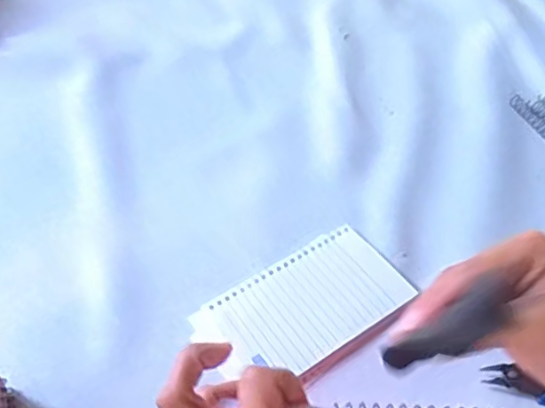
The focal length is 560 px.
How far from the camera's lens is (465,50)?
1.920 feet

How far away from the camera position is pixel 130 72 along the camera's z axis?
567 mm

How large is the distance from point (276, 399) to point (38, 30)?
53.1cm

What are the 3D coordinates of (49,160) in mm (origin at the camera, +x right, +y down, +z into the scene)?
(-196, -39, 493)

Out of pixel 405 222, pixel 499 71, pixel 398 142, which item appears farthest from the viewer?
pixel 499 71

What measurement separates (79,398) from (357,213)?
0.794ft

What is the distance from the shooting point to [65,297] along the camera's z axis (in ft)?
1.341

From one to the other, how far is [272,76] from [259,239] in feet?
0.678

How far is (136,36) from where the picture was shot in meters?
0.607

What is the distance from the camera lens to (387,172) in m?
0.481

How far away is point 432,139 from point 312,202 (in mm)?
134

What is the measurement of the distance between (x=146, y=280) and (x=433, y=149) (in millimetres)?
274

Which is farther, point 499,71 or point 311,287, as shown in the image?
point 499,71

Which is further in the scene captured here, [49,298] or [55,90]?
[55,90]

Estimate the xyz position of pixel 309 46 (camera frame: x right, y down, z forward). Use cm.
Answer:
(4.0, -16.9, 60.3)

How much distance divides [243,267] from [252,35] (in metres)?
0.302

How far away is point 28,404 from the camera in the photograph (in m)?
0.354

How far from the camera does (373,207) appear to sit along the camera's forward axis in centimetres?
45.5

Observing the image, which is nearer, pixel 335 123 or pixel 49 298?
pixel 49 298

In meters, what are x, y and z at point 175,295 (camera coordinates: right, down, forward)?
(-0.071, 0.067, 0.407)

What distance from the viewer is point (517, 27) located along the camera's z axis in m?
0.606

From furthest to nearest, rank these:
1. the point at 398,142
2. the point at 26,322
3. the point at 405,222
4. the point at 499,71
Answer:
the point at 499,71
the point at 398,142
the point at 405,222
the point at 26,322

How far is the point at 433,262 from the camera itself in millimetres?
418
